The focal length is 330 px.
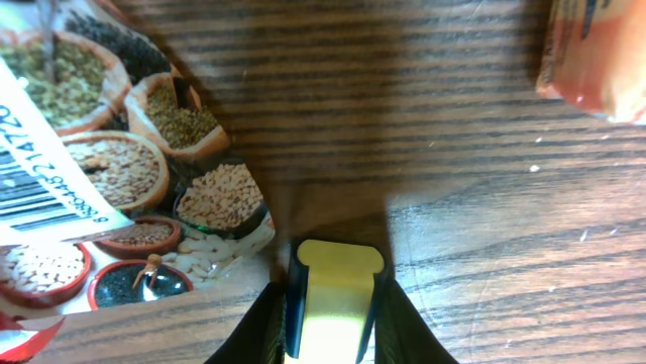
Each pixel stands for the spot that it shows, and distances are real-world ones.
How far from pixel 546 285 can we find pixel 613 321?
2.8 cm

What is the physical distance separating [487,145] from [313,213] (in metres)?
0.045

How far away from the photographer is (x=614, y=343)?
0.104 meters

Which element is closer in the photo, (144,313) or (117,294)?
(117,294)

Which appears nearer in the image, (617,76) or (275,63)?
(617,76)

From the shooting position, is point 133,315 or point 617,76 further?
point 133,315

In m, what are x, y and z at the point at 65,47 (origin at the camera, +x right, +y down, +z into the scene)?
(-0.037, -0.020, 0.047)

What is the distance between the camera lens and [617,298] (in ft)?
0.312

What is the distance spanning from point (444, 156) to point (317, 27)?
41 mm

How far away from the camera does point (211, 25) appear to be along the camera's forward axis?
0.066 metres

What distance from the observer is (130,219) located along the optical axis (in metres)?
0.061

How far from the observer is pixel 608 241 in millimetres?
86

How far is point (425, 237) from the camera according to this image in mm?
88

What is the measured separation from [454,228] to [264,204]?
50mm

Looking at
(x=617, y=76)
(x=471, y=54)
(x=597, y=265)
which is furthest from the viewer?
(x=597, y=265)

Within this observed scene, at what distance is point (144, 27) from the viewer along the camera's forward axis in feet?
0.216

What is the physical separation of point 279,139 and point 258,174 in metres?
0.011

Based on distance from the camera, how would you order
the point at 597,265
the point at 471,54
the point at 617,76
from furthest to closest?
1. the point at 597,265
2. the point at 471,54
3. the point at 617,76

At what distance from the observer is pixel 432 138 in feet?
0.249

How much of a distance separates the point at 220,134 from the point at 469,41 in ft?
0.177

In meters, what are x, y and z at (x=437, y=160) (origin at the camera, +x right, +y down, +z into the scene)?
(0.027, -0.005, 0.078)

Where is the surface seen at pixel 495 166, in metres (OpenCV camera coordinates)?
(0.041, -0.004, 0.078)

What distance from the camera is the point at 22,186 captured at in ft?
0.167
